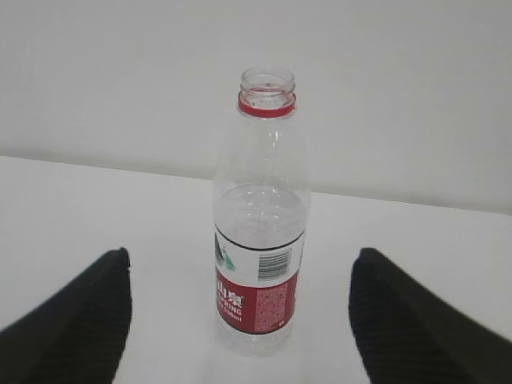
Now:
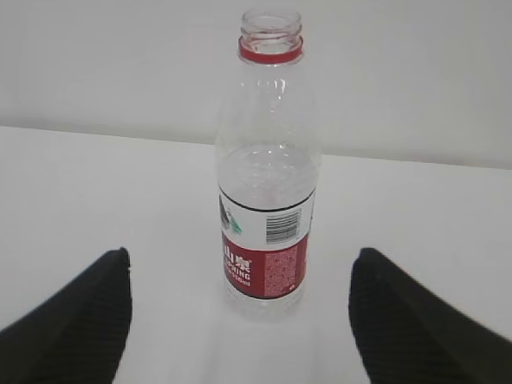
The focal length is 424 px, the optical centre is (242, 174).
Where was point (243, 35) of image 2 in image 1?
[241, 91]
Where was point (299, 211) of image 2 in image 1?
[289, 250]
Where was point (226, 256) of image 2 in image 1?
[219, 291]
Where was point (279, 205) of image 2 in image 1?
[271, 245]
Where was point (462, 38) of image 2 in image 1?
[444, 92]
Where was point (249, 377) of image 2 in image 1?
out of view
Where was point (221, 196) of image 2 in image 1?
[216, 234]
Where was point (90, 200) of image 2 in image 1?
[89, 232]
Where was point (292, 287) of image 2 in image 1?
[281, 323]
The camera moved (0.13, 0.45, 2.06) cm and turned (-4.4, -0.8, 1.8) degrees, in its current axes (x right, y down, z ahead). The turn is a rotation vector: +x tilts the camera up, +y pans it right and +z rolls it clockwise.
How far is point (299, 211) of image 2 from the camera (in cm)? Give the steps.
Match in image 1: (289, 250)
Lens distortion: small
With the camera's turn undone = (289, 250) rotated by (4.4, 0.8, -1.8) degrees = (296, 215)
Parallax in y = 215 − 211 = 4 px, too small to triangulate
Depth ≈ 25.4 cm
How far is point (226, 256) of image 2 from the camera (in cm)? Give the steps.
Match in image 1: (219, 291)
Lens distortion: small
With the camera's turn undone = (219, 291) rotated by (4.4, 0.8, -1.8) degrees = (228, 257)
Parallax in x = 228 − 226 = 2 px, too small to triangulate
Depth ≈ 30.2 cm
